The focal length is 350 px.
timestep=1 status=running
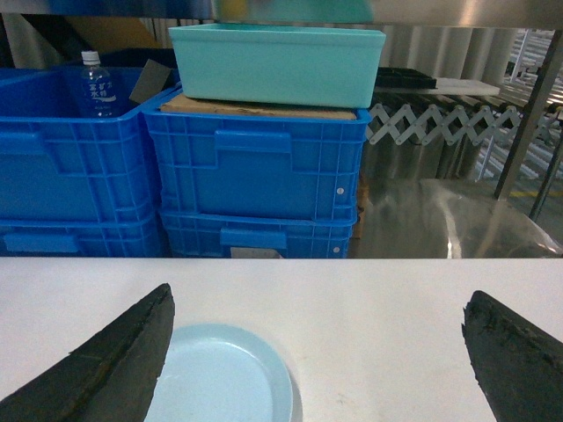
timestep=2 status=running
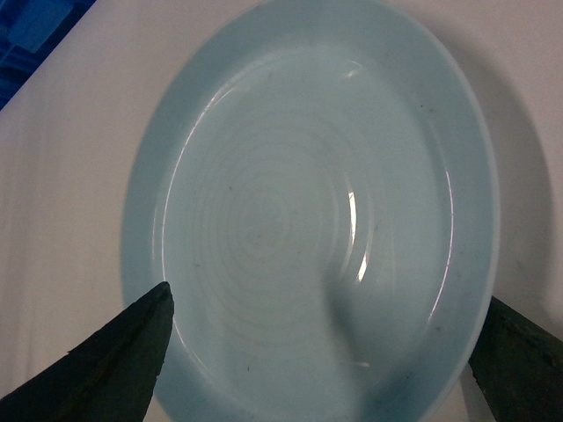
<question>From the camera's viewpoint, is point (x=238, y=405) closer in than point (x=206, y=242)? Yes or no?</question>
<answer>Yes.</answer>
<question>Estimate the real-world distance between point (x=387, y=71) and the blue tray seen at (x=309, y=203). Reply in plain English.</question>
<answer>They're about 52 millimetres apart.</answer>
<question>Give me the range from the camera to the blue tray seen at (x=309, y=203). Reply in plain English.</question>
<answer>Somewhere near 132 millimetres.</answer>
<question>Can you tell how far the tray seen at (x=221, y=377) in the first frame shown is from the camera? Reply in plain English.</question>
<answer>Roughly 355 millimetres from the viewpoint.</answer>
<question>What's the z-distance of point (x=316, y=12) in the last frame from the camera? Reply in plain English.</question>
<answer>It's about 133 millimetres away.</answer>
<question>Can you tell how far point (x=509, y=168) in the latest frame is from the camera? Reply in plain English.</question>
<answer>97 millimetres or so.</answer>
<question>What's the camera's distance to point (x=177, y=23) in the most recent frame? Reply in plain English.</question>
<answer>About 213 millimetres.</answer>
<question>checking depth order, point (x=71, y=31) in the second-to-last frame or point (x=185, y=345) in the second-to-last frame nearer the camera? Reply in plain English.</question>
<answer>The nearer one is point (x=185, y=345) in the second-to-last frame.</answer>
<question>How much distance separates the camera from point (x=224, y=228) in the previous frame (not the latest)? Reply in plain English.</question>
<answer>It's about 556 millimetres away.</answer>
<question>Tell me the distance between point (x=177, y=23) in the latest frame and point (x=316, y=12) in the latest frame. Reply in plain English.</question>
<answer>Somewhere around 118 millimetres.</answer>
